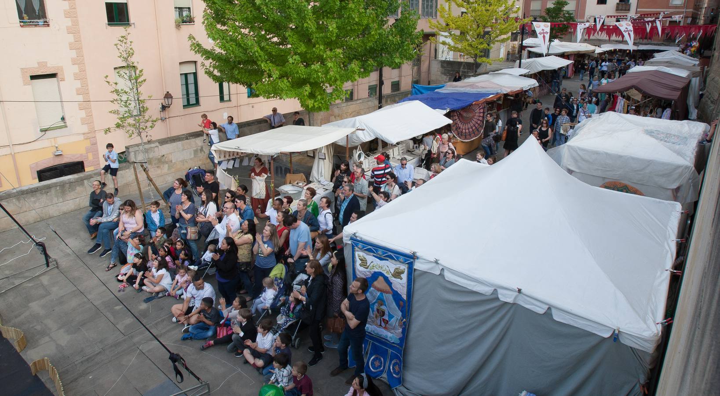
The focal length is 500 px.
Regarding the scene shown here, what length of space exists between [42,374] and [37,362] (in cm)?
43

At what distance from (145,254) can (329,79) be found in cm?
696

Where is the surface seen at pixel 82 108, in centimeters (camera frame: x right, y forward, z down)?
(-946, 1711, -306)

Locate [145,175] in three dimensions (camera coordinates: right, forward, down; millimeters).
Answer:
(-5869, 13781, -609)

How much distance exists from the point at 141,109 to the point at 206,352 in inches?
371

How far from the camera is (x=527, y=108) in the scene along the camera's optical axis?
2686cm

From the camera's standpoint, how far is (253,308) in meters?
8.01

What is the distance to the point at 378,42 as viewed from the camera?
52.9 ft

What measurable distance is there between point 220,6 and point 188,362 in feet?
33.9

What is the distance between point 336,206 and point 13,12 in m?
12.0

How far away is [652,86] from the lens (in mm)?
16297

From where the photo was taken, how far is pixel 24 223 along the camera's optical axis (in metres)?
11.5

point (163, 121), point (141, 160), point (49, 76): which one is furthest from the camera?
point (163, 121)

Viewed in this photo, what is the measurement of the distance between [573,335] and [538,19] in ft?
177

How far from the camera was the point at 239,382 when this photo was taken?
7090 millimetres

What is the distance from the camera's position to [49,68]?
52.7 ft

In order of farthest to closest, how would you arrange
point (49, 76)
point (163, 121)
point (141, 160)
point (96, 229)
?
point (163, 121) → point (49, 76) → point (141, 160) → point (96, 229)

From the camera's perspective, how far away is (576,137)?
35.5 feet

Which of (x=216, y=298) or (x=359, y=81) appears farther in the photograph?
(x=359, y=81)

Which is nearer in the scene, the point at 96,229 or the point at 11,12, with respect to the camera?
the point at 96,229

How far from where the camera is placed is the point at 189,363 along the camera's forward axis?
24.6 ft

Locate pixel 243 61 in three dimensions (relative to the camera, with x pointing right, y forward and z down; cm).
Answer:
(-341, 1478, -400)
